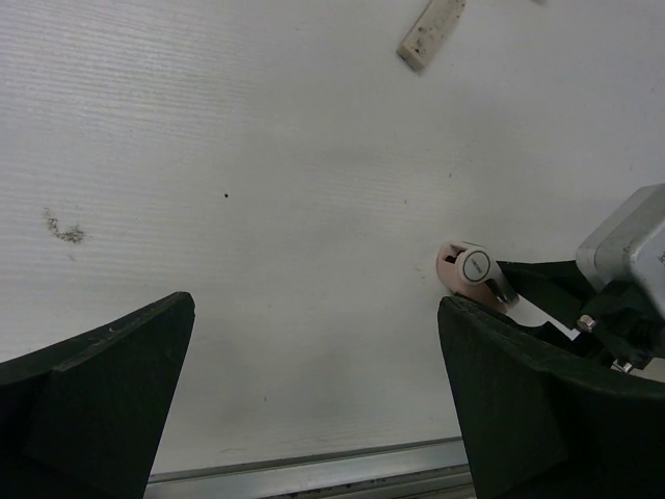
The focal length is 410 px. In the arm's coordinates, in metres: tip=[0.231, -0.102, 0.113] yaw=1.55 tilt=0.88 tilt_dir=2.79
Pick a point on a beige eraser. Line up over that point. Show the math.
Beige eraser: pixel (421, 44)
Going straight down, the gripper lands at: (258, 273)
Offset right in the image ≈ 0.100 m
Offset up in the image ≈ 0.142 m
Image right, in the arm's axes = (cos(yaw), sin(yaw)) = (cos(1.55), sin(1.55)) = (0.021, 1.000)
Image up, in the arm's axes = (-sin(yaw), cos(yaw)) = (-1.000, 0.021)
Move = offset right × image right + offset up × image up = 0.100 × (0.021, 1.000) + 0.142 × (-1.000, 0.021) = (-0.140, 0.103) m
Target = tip + move = (0.231, -0.102) + (-0.140, 0.103) = (0.091, 0.001) m
Distance to move = √((-0.140)² + 0.103²) = 0.174 m
Lined up before the move (within 0.02 m)? 0.174 ≥ 0.02, so no
